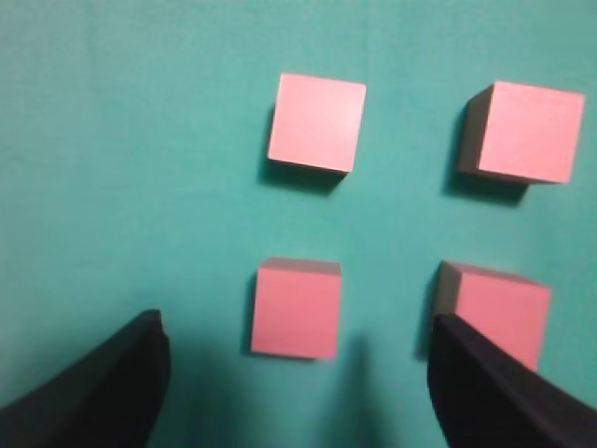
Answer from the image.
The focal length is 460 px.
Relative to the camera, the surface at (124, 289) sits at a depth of 19.4 centimeters.
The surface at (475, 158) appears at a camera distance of 16.1 centimeters.
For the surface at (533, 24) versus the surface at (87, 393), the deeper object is the surface at (533, 24).
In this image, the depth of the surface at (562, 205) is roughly 18.0 centimeters.
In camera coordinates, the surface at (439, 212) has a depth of 18.3 centimeters.
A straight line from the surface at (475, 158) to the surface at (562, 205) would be 4.8 centimeters long.
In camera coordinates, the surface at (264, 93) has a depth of 18.6 centimeters.
